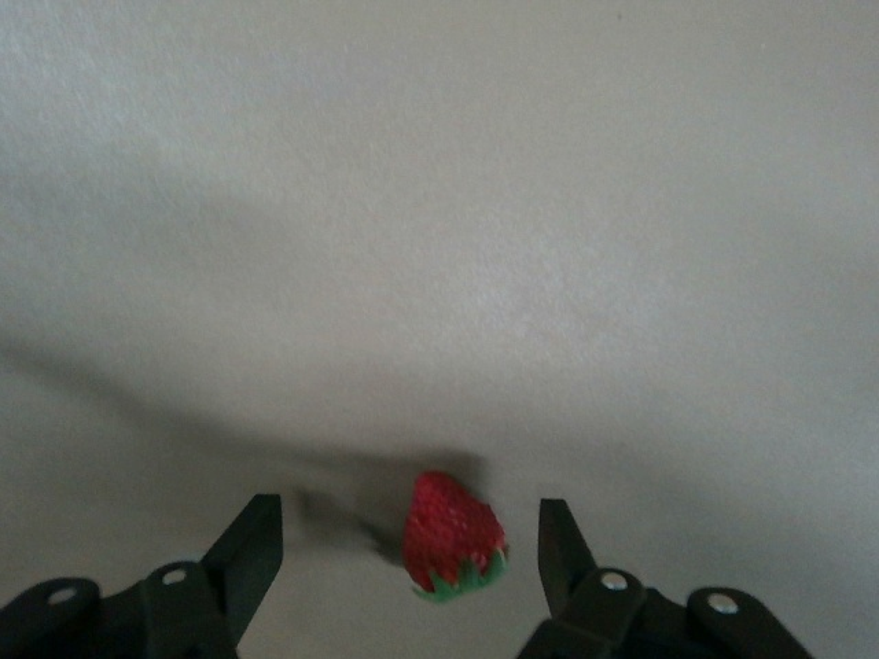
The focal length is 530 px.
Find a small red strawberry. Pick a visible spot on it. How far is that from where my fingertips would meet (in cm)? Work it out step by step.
Where the fingertips would meet: pixel (410, 536), depth ≈ 16.4 cm
Small red strawberry: pixel (453, 541), depth ≈ 14.4 cm
Ahead = object depth - fingertip depth = 14.4 - 16.4 = -2.0 cm
Right of the fingertips ≈ 1.3 cm
Down from the fingertips ≈ -0.6 cm
Distance = sqrt(ahead^2 + right^2 + down^2) = sqrt((-2.0)^2 + 1.3^2 + (-0.6)^2) = 2.5 cm
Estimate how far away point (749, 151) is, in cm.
17.5
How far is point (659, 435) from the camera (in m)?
0.181
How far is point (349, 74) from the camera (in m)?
0.148
